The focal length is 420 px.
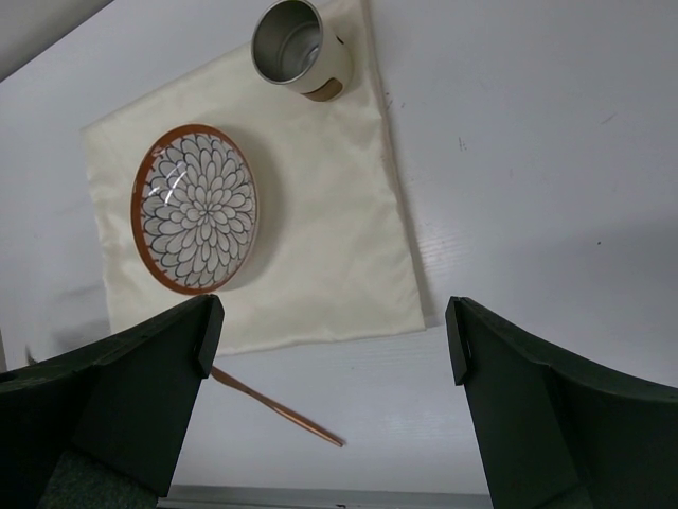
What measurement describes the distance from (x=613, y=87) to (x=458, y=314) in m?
0.314

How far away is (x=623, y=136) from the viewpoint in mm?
342

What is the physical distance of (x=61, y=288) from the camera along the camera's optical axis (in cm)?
67.0

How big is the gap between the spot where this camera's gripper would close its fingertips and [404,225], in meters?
0.282

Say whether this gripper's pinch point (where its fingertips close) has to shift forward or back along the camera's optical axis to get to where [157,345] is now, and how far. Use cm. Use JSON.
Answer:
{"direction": "back", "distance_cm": 4.3}

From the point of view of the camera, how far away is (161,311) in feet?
1.880

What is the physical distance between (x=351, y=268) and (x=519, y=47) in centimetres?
26.5

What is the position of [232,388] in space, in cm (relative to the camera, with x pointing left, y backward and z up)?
(14.8, -52.8, -17.5)

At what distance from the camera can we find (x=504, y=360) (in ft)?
0.332

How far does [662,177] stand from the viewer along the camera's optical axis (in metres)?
0.332

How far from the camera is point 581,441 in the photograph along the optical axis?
2.67 inches

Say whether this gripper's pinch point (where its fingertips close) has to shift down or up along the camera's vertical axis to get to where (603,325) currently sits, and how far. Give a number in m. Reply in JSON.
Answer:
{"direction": "down", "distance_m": 0.044}

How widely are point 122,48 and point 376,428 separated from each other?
615mm

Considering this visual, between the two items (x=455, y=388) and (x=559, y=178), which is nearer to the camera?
(x=559, y=178)

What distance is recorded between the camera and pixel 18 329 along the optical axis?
72.7cm

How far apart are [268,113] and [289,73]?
6.7cm

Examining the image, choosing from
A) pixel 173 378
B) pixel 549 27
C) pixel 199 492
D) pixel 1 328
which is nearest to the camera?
pixel 173 378

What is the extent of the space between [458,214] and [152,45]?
1.568ft

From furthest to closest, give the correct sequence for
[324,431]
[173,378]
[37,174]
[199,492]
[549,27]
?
[37,174] → [199,492] → [324,431] → [549,27] → [173,378]

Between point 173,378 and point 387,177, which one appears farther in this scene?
point 387,177

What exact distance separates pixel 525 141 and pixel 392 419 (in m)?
0.306

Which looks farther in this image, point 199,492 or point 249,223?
point 199,492

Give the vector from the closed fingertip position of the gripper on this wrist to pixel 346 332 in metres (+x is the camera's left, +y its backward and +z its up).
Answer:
(-0.004, -0.306, -0.069)

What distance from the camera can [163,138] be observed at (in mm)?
516

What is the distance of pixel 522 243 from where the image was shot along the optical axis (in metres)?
0.377

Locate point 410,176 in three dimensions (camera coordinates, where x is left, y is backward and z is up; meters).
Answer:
(-0.062, -0.419, 0.075)

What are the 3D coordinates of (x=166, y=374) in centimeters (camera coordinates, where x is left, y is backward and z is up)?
(4.9, -11.1, -3.3)
